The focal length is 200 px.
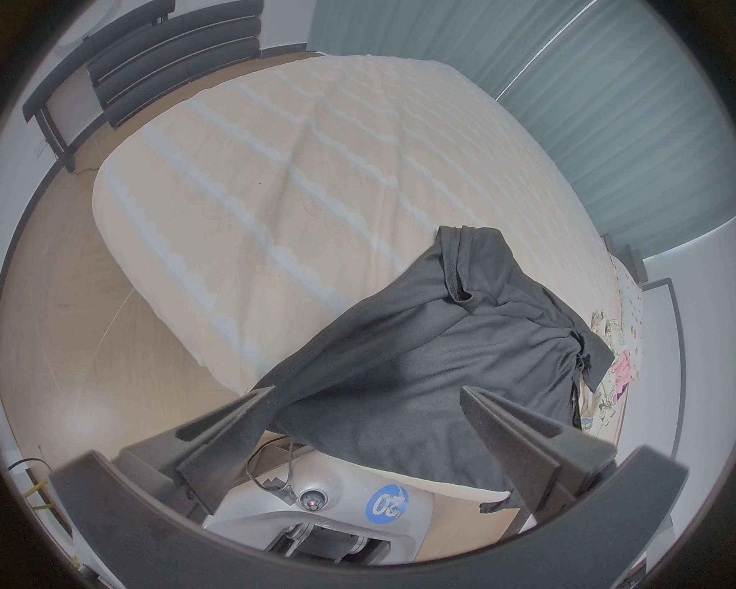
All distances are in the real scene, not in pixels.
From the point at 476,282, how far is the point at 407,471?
0.215 m

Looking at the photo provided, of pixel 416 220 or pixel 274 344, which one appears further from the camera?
pixel 416 220

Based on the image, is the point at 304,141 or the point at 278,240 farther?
the point at 304,141

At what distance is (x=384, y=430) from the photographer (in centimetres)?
15.2

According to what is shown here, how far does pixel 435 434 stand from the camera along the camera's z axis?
16.3 cm

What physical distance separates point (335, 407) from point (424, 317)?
0.376 ft

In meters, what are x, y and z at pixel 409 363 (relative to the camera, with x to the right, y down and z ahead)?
(0.038, 0.063, 0.173)

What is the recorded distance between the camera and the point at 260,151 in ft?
0.588

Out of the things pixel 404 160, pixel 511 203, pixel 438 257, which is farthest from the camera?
pixel 511 203

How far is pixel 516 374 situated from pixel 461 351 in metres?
0.112

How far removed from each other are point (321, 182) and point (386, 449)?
0.884 feet

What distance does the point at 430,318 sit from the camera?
7.50 inches

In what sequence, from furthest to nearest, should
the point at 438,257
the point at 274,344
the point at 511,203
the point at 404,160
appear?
the point at 511,203 > the point at 404,160 > the point at 438,257 > the point at 274,344

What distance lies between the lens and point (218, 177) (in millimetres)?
157

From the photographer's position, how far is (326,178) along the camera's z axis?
197 millimetres

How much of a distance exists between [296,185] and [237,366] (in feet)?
0.583

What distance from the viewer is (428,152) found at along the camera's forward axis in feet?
0.876

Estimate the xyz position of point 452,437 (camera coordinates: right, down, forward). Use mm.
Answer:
(87, 146, 166)

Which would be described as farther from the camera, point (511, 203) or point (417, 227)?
point (511, 203)

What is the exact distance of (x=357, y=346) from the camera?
0.526ft

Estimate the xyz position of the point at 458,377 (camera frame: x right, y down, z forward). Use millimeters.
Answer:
(94, 86, 185)

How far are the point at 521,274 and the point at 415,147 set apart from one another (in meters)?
0.252

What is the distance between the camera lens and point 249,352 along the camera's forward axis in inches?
5.47
